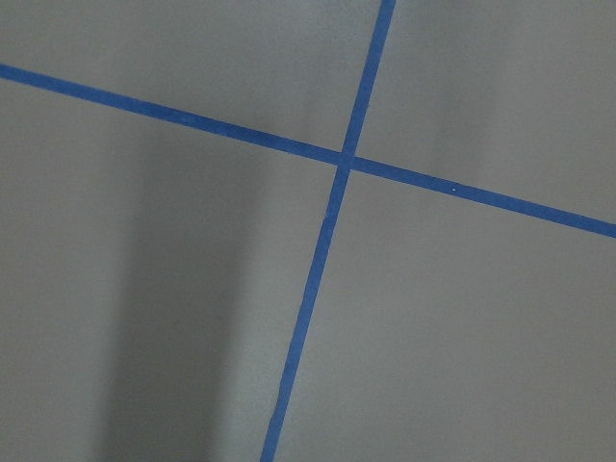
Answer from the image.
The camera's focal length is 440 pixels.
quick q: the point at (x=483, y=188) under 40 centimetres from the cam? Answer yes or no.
Yes

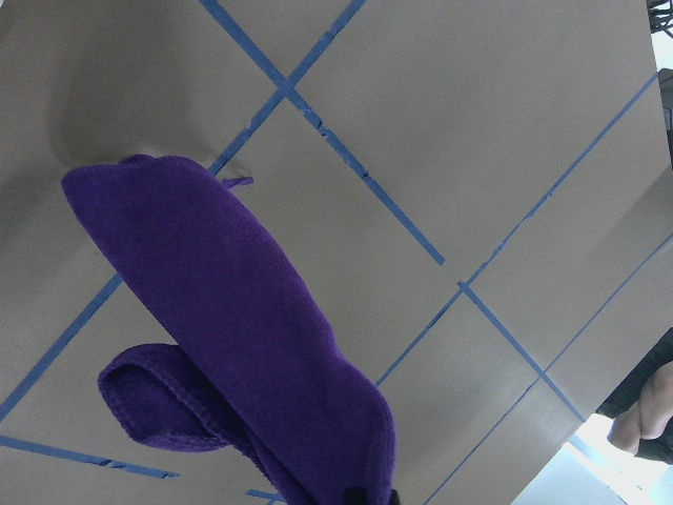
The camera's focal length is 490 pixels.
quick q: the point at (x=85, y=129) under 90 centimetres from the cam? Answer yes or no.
Yes

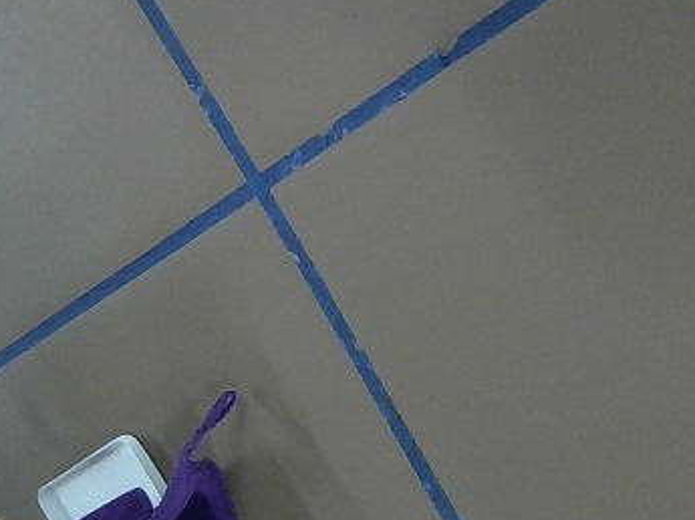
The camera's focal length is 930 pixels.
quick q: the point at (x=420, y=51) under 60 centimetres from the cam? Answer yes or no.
Yes

